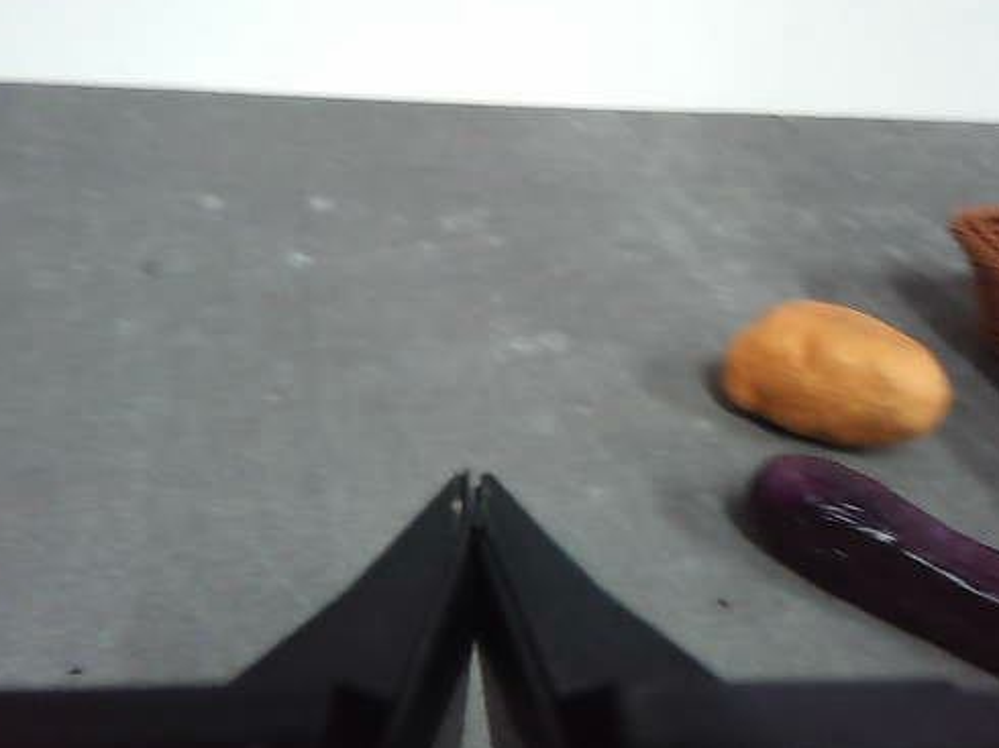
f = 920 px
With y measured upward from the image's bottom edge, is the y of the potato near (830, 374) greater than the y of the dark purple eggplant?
yes
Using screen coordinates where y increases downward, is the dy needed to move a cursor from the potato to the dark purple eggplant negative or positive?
positive
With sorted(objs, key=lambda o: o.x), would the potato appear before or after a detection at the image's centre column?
after
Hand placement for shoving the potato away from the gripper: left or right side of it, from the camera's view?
left
